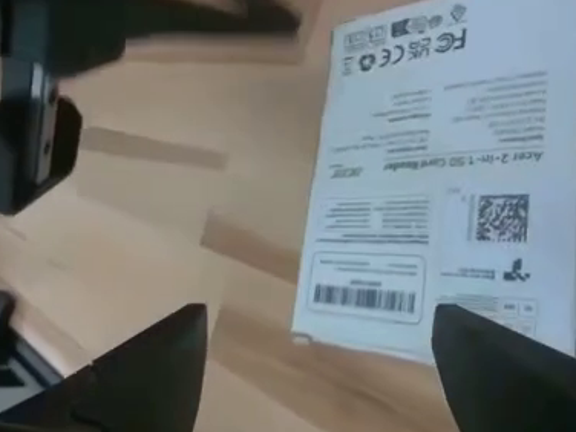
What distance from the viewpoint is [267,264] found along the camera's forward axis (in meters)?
0.199

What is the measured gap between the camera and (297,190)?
0.650 feet

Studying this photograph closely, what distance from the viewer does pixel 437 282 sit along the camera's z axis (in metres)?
0.152

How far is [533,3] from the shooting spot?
0.142 metres

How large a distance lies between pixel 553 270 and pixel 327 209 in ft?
0.268

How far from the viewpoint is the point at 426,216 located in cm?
15.7

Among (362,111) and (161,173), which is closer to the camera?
(362,111)

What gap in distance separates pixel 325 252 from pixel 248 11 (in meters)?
0.087

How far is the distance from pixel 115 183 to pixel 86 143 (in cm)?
5.1

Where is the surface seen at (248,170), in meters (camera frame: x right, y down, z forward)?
(-0.017, -0.019, 0.217)

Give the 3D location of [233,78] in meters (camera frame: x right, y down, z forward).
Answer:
(-0.026, -0.065, 0.237)

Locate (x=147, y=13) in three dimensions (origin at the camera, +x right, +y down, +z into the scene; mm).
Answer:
(-46, -66, 163)

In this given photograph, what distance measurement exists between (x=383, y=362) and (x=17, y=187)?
145 millimetres

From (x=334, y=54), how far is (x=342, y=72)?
0.044 feet

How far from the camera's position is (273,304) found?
0.631 feet

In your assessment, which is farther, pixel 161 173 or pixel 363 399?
pixel 161 173

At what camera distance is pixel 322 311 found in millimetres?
177

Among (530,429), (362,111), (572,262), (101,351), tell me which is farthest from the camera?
(101,351)

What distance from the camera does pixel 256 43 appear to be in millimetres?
233

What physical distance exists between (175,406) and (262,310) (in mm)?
114

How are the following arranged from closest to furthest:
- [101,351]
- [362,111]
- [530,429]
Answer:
[530,429] → [362,111] → [101,351]

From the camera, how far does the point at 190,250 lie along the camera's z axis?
0.750 ft

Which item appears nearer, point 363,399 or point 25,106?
point 363,399
